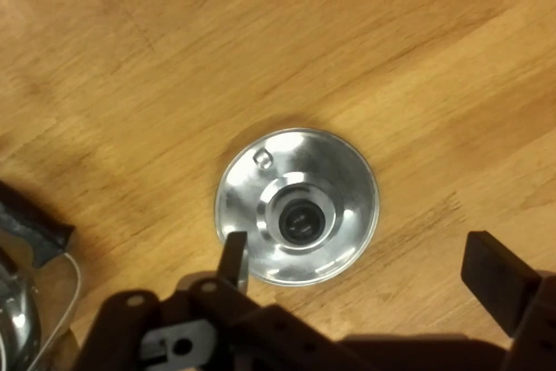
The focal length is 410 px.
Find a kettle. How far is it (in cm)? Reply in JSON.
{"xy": [6, 273], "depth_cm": 17.5}
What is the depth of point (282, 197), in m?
0.24
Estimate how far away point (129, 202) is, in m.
0.23
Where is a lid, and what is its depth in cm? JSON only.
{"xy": [298, 191], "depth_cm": 23.8}
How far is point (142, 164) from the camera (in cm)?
22.8
